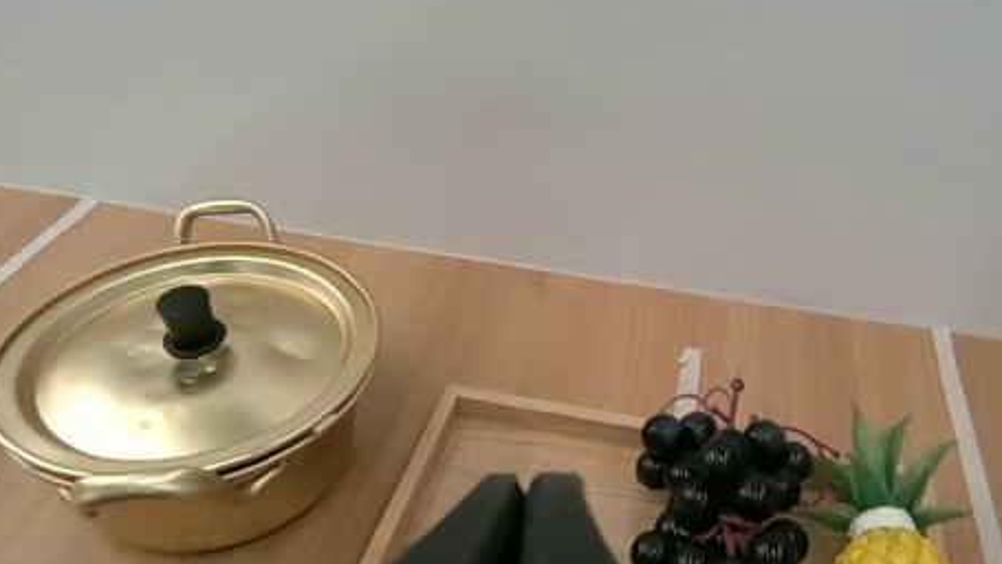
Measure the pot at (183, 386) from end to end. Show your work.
True size ≈ 16.5 cm
Endpoints: (78, 284), (329, 485)
Size in pixels = √((329 − 78)² + (485 − 284)²) = 322 px
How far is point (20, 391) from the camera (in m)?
0.37
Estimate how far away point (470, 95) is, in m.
0.53
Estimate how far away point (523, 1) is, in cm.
48.6
